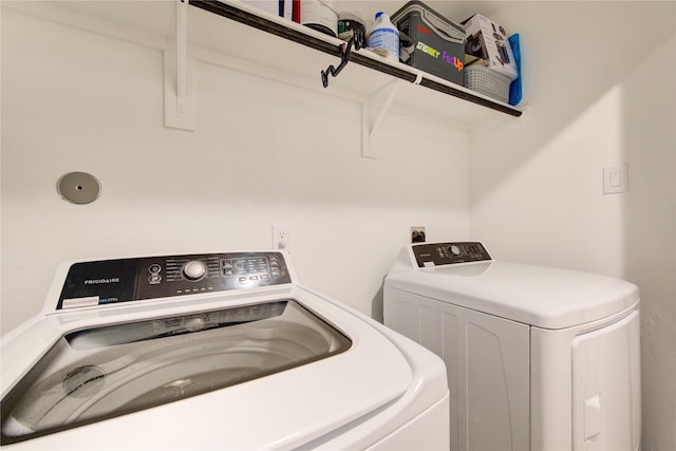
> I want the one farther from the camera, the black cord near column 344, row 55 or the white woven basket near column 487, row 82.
the white woven basket
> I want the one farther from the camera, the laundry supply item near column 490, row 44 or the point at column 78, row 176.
the laundry supply item near column 490, row 44
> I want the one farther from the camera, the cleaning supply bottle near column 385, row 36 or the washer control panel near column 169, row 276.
the cleaning supply bottle
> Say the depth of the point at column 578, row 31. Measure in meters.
1.417 meters
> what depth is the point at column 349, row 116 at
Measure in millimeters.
1480 millimeters
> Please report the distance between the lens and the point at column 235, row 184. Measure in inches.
48.2 inches
